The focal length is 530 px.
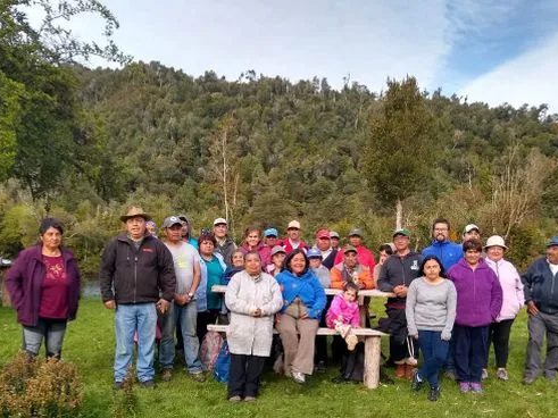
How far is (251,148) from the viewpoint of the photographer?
6800 centimetres

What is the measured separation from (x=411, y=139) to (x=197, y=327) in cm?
1819

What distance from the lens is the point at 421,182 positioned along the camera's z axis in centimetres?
2412

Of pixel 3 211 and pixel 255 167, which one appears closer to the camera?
pixel 3 211

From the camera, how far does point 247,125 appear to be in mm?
76572

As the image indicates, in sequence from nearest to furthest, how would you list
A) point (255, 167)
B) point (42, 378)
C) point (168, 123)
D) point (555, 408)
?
point (42, 378) → point (555, 408) → point (255, 167) → point (168, 123)

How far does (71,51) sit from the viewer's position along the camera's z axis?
15017 millimetres

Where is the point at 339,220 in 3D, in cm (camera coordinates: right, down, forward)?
(464, 92, 4049)

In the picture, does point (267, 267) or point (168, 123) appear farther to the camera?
point (168, 123)

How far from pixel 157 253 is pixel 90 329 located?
5.31 m

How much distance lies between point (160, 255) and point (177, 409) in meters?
1.60

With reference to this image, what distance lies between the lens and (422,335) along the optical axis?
5.89 meters

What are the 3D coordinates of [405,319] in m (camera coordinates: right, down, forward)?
(1.54, 1.35, 6.38)

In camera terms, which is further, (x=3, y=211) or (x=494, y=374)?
(x=3, y=211)

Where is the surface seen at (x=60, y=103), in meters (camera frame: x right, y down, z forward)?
(-6.20, -2.99, 15.47)

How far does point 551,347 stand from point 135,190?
54.4 meters

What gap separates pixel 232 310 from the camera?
18.8 feet

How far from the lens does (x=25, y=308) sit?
17.9 feet

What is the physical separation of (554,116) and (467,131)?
11434 millimetres

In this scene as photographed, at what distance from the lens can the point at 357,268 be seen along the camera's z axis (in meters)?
7.04

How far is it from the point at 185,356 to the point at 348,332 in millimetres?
1988

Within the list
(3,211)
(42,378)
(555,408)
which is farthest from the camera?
(3,211)

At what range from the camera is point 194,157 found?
66074 millimetres
